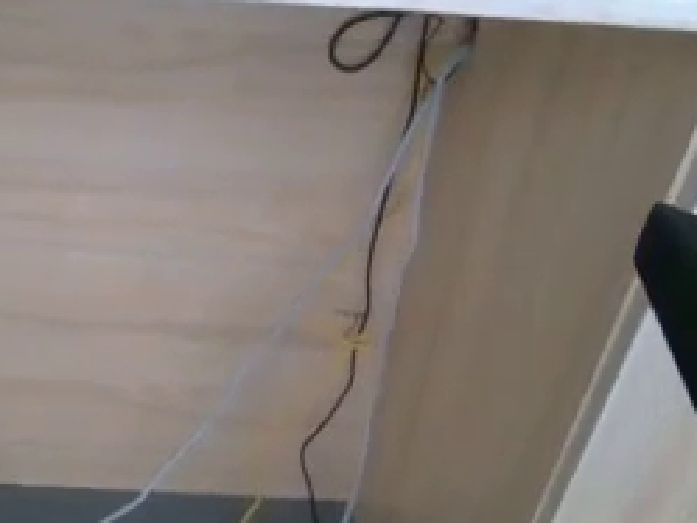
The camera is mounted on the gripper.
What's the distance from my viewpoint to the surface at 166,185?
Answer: It's 100.5cm away.
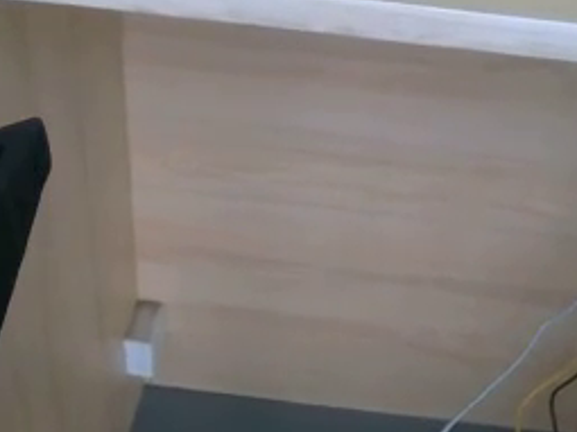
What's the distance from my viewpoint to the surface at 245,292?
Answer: It's 112.6cm away.
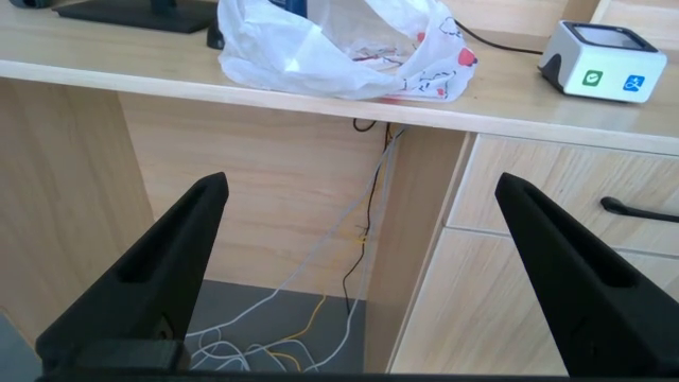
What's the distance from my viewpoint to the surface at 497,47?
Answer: It's 60.2cm away.
